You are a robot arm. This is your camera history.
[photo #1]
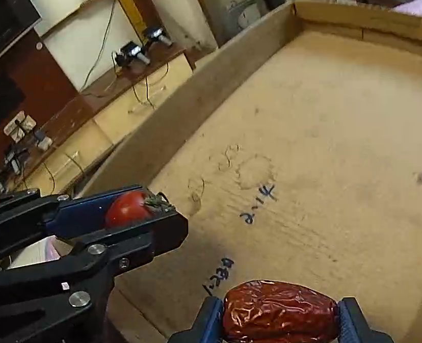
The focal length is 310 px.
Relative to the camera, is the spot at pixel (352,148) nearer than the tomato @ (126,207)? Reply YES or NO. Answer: NO
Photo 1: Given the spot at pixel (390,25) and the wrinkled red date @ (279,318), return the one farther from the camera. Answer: the spot at pixel (390,25)
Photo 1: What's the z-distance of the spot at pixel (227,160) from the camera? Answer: 21.4cm
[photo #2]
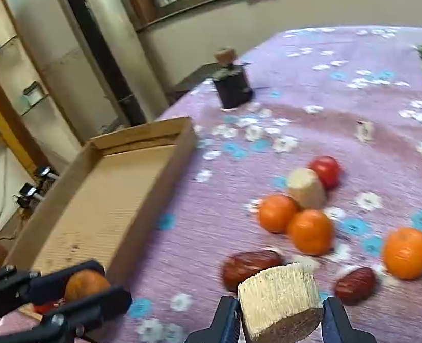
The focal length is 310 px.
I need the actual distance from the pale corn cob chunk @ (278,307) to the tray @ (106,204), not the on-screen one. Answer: 34.8cm
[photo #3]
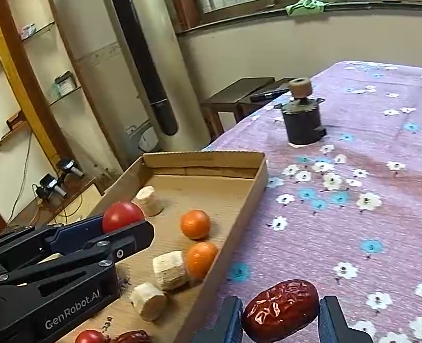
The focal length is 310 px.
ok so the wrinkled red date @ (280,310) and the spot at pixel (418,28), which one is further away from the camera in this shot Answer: the spot at pixel (418,28)
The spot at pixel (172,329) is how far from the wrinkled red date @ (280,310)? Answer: 18.8cm
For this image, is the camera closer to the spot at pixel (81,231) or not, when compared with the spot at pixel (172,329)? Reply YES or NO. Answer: YES
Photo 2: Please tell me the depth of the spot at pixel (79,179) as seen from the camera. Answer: 48.3cm
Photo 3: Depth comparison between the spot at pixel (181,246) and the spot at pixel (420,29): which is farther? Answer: the spot at pixel (420,29)
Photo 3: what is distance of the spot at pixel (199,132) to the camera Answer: 222.5cm
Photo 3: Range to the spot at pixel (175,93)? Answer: 203.1cm
